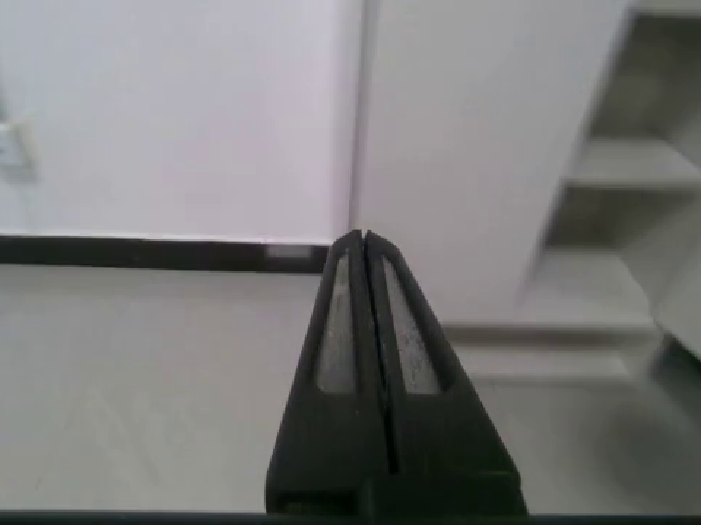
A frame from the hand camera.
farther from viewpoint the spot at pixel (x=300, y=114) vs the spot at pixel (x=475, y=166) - the spot at pixel (x=300, y=114)
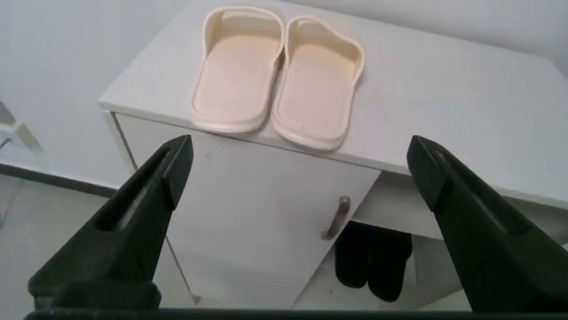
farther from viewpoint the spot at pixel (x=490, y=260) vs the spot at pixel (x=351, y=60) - the spot at pixel (x=351, y=60)
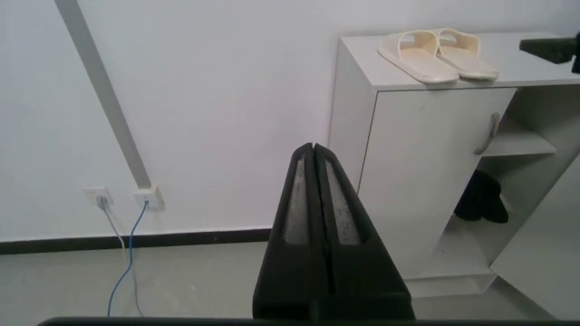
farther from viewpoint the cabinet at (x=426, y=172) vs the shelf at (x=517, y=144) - the shelf
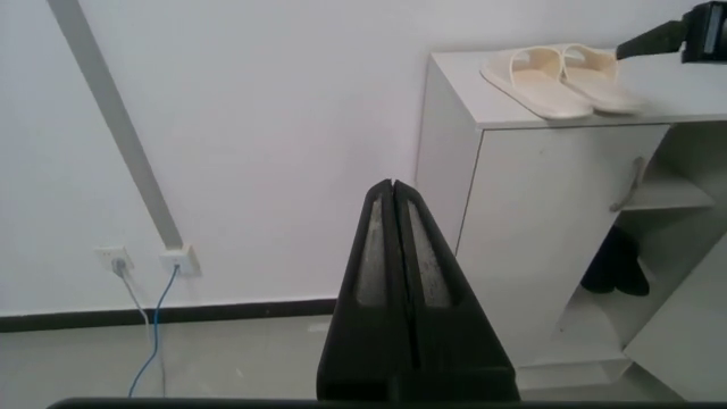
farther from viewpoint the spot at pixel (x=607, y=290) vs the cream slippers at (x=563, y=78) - the spot at pixel (x=607, y=290)
